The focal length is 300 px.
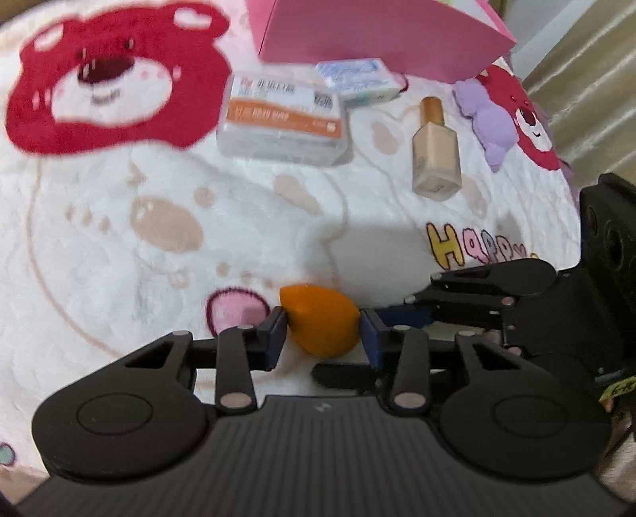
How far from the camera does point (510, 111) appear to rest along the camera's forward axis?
335 mm

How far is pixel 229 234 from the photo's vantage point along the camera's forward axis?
15.7 centimetres

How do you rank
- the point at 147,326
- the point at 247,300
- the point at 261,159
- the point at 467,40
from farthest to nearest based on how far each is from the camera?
the point at 467,40
the point at 261,159
the point at 247,300
the point at 147,326

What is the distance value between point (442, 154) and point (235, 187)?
16.1 cm

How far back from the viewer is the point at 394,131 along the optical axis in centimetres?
23.5

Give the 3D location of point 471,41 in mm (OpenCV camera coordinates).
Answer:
(148, -211, 213)

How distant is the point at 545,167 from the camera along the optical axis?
335mm

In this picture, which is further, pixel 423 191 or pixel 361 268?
pixel 423 191

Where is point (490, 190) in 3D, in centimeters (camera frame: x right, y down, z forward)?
(17.1, -6.3, 26.3)

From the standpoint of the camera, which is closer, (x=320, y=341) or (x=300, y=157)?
(x=320, y=341)

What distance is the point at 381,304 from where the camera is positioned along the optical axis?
7.20 inches

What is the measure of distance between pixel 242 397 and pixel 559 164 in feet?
1.771

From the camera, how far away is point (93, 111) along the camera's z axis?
0.461ft

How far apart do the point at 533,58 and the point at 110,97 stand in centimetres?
111.8

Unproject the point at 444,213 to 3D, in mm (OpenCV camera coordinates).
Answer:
(99, -32, 227)

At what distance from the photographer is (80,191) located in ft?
0.418

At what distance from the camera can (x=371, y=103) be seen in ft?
0.774

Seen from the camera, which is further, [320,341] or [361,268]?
[361,268]

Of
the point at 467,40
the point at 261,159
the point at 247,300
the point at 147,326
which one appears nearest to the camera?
the point at 147,326

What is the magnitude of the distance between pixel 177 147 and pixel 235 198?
0.172ft

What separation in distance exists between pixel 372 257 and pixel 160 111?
0.174 m

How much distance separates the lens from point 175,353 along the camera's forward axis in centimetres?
7.8

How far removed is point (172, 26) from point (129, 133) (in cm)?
12.9
